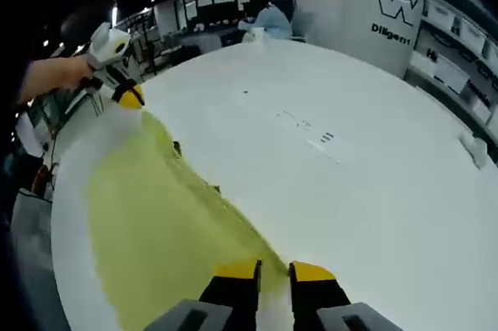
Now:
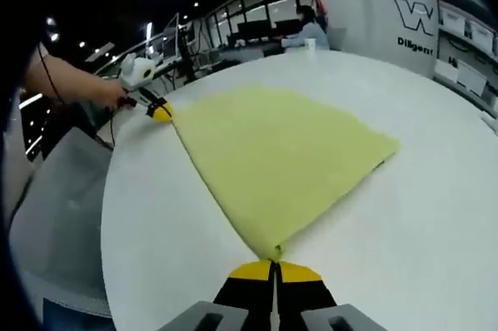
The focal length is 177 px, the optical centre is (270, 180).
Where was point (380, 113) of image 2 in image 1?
[268, 189]
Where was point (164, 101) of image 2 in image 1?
moved
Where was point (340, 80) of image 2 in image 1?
[250, 103]
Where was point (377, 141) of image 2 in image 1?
hidden
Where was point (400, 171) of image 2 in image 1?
hidden
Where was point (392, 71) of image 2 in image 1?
[347, 72]
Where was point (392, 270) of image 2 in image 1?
out of view
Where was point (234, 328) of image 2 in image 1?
on the gripper
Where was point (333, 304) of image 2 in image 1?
on the gripper
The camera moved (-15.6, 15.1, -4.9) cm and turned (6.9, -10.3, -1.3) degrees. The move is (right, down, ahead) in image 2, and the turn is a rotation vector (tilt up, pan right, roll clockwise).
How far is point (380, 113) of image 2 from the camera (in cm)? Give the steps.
In image 1: (268, 189)
Lens distortion: too large to triangulate
Depth ≈ 24.7 cm
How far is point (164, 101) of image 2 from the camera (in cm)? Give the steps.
In image 1: it moved, so can't triangulate
Depth ≈ 31.5 cm
